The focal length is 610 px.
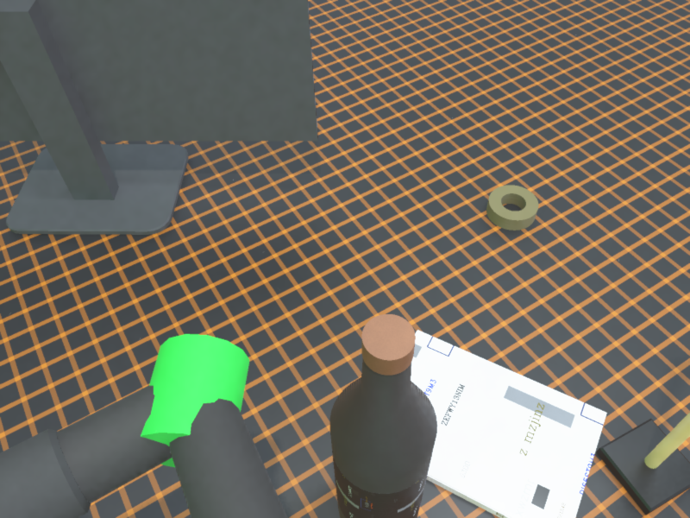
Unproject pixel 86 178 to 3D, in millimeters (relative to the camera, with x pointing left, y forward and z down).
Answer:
(336, 790, -105)

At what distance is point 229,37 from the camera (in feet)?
2.150

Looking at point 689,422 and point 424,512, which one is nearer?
point 689,422

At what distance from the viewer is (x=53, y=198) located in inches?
32.45

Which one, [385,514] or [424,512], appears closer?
[385,514]

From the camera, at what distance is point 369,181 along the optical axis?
84.5cm

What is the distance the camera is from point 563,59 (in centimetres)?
101.7

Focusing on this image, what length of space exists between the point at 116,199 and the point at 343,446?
55.3 cm

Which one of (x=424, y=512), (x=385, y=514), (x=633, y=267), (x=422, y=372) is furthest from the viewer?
(x=633, y=267)

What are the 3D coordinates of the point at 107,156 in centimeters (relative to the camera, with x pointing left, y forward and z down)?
(34.3, 87.6, -14.7)

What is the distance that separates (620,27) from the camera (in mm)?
1073

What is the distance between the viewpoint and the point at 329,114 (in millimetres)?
940

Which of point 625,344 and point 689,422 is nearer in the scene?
point 689,422

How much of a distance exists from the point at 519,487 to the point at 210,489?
0.375 meters

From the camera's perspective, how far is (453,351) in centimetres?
66.1

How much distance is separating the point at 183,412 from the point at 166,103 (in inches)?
19.75

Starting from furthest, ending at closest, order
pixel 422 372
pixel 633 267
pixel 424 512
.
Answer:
pixel 633 267 → pixel 422 372 → pixel 424 512

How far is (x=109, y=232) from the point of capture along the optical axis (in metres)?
0.789

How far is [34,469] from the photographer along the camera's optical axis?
299 millimetres

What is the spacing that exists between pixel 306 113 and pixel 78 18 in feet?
0.866

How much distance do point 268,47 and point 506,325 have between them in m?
0.409

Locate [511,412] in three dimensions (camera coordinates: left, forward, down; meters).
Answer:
(-0.168, 0.616, 0.155)

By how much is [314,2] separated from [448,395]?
2.738ft
